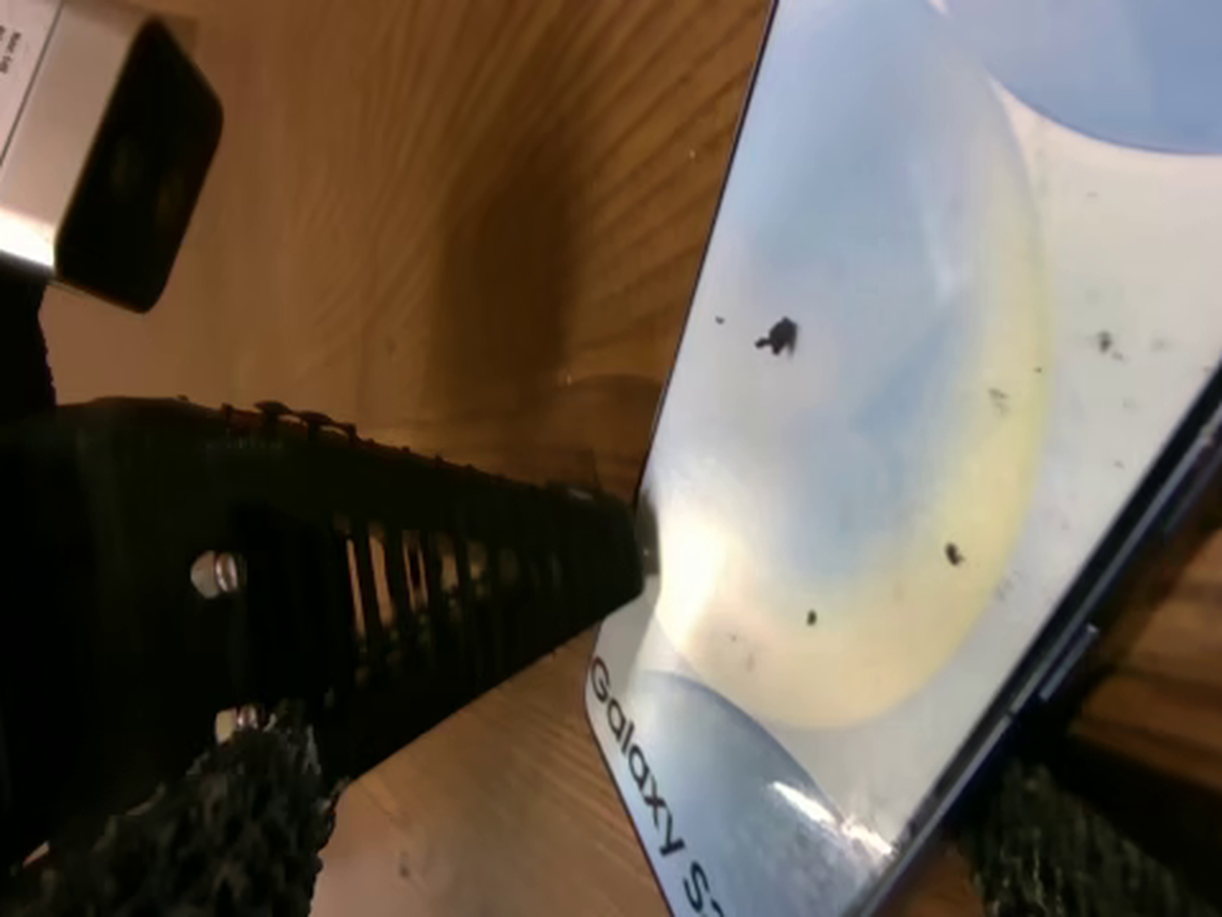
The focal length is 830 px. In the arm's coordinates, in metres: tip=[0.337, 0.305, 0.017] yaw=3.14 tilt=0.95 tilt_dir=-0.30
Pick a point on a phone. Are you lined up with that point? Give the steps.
Phone: pixel (1078, 205)
Where the gripper would land, going straight down: (833, 692)
Offset right in the picture ~ 0.026 m
Offset up in the picture ~ 0.061 m
Picture right, in the arm's axes = (cos(yaw), sin(yaw)) = (cos(3.14), sin(3.14)) = (-1.000, 0.002)
Picture up, in the arm's axes = (-sin(yaw), cos(yaw)) = (-0.002, -1.000)
Move = offset right * picture right + offset up * picture up = 0.026 * (-1.000, 0.002) + 0.061 * (-0.002, -1.000) = (-0.026, -0.061) m
Goal = tip + move = (0.337, 0.305) + (-0.026, -0.061) = (0.311, 0.244) m
Distance to move = sqrt((-0.026)**2 + (-0.061)**2) = 0.066 m
Lined up (within 0.02 m)? 0.066 >= 0.02, so no
